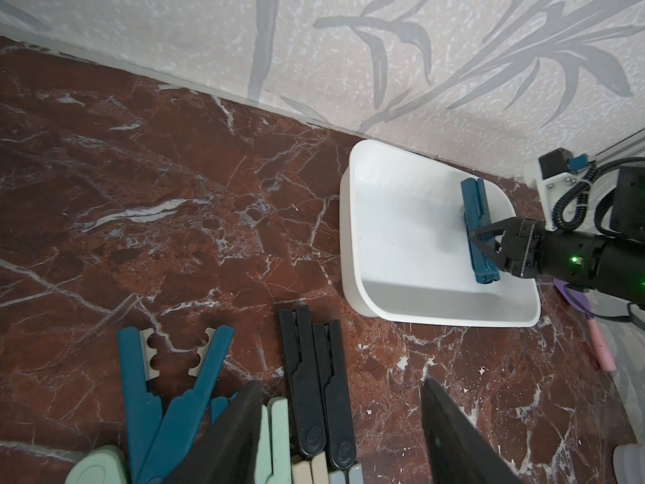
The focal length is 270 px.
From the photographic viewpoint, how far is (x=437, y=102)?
0.481m

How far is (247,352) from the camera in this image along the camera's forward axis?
31.1cm

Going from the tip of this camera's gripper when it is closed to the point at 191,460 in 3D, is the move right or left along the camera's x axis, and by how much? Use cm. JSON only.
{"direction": "left", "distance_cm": 3.7}

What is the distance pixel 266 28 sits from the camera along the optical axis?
0.365 meters

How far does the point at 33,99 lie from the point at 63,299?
0.713ft

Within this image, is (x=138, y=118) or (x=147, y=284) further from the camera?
(x=138, y=118)

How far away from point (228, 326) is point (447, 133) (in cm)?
53.0

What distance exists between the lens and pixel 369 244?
0.419m

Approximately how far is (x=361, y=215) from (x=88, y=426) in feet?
1.222

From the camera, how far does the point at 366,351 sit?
0.362 m

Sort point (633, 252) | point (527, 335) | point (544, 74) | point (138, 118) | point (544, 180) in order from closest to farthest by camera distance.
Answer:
point (633, 252), point (544, 180), point (138, 118), point (544, 74), point (527, 335)

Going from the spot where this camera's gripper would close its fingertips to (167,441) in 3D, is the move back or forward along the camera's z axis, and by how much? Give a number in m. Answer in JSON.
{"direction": "forward", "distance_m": 0.144}

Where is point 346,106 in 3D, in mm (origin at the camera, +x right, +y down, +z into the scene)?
(45, -225, 479)

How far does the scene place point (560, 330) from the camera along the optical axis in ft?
1.769

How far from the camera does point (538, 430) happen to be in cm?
42.5

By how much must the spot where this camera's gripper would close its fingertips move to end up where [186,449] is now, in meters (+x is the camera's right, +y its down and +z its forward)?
(-0.123, 0.117, 0.146)

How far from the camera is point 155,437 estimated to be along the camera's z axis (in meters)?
0.239

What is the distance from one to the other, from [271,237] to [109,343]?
0.190 metres

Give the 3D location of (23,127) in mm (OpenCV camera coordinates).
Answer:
(-312, -113, 307)

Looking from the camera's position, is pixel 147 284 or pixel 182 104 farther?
pixel 182 104

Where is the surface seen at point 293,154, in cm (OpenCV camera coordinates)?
(-4.3, -12.8, 42.8)

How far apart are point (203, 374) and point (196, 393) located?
1.5 cm

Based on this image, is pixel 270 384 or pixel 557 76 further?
pixel 557 76

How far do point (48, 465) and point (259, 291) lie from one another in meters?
0.207

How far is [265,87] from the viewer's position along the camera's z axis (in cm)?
44.0

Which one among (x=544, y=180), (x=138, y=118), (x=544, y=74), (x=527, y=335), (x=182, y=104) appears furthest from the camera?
(x=527, y=335)

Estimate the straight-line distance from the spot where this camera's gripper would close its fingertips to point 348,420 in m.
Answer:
0.245
